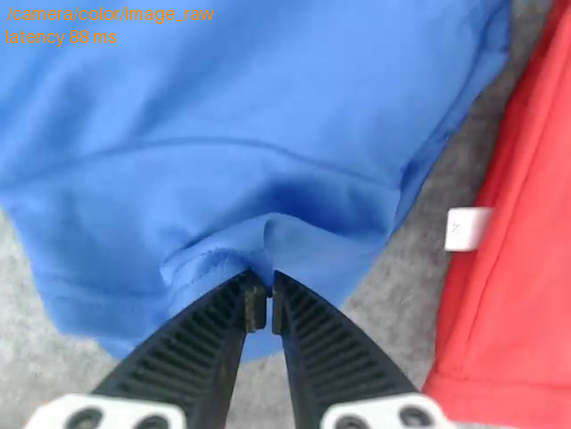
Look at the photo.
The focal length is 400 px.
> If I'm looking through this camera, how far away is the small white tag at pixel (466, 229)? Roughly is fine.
Approximately 14 centimetres.
